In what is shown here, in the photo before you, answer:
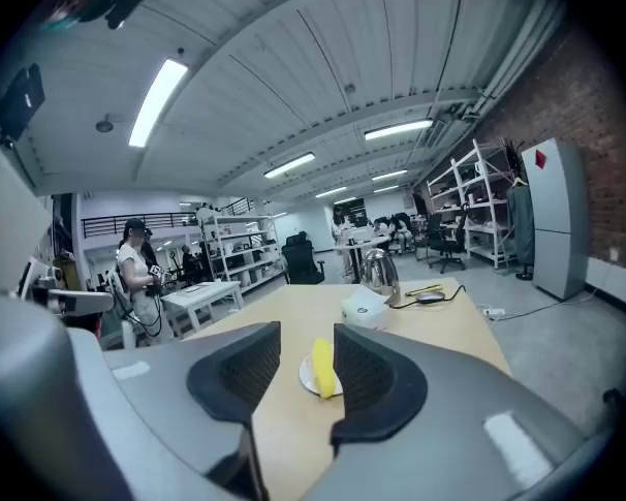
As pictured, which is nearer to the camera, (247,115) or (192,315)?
(192,315)

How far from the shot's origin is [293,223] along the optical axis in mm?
5299

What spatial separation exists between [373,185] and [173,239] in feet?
30.057

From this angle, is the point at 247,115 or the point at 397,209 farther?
the point at 397,209

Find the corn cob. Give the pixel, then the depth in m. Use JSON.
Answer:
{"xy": [320, 368], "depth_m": 0.286}

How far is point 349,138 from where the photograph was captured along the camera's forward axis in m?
2.794

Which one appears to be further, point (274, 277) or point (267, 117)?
point (274, 277)

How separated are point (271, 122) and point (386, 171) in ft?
13.144

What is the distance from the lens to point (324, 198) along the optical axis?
498.0 cm

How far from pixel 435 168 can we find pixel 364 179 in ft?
7.578

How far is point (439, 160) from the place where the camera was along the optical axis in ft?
11.078

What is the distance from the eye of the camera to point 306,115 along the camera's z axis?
1.900m

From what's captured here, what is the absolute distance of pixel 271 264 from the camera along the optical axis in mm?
4492

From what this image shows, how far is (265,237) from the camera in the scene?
4.671m

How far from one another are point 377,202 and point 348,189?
3.499 ft

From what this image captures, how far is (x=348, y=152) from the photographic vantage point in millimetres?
3417

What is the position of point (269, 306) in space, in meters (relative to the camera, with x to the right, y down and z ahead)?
(-0.228, 0.293, 0.771)

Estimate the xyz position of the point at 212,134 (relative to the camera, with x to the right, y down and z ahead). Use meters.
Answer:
(-1.505, -1.735, 1.738)
